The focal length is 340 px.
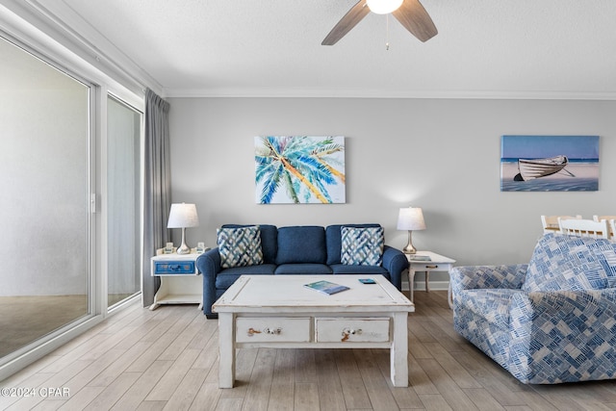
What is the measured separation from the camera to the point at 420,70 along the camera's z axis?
368 cm

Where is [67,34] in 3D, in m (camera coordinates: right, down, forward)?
(-1.84, -1.32, 2.58)

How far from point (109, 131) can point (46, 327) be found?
189 cm

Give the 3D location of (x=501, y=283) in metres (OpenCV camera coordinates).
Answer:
(1.54, 0.62, 2.67)

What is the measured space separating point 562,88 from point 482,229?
1992mm

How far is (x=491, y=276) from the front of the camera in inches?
105

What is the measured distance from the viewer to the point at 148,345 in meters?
2.66

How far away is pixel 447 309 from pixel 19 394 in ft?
11.5

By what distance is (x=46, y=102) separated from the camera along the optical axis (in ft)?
8.51

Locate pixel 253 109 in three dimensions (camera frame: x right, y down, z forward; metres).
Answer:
(-0.69, -1.23, 4.29)

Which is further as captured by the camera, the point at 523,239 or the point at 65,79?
the point at 523,239

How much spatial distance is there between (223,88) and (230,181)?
116cm

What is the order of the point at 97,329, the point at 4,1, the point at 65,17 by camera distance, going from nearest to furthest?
1. the point at 4,1
2. the point at 65,17
3. the point at 97,329

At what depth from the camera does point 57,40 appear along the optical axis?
2.49m

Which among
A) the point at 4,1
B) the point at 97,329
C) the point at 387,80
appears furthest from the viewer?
the point at 387,80

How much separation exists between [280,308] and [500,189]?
3.61 m

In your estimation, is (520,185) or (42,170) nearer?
(42,170)

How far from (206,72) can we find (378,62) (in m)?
1.87

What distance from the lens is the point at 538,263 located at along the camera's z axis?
2.52 meters

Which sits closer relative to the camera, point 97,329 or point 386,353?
point 386,353

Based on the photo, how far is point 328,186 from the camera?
424 centimetres

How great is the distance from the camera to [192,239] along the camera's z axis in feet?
14.1

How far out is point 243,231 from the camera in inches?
146
